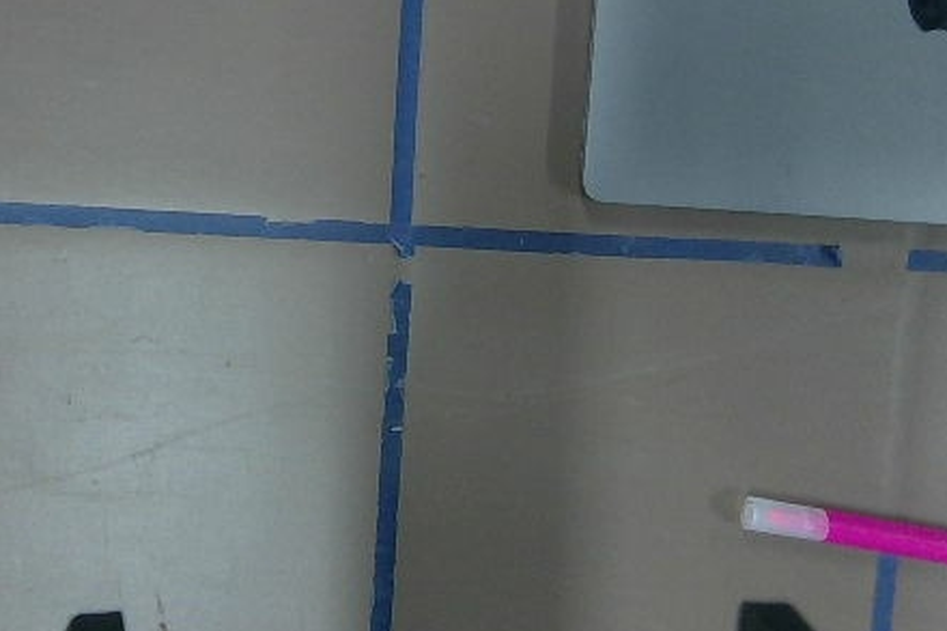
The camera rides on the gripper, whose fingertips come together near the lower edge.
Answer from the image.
From the fingertips, the distance to the magenta pen located at (881, 535) comes to 388 millimeters.
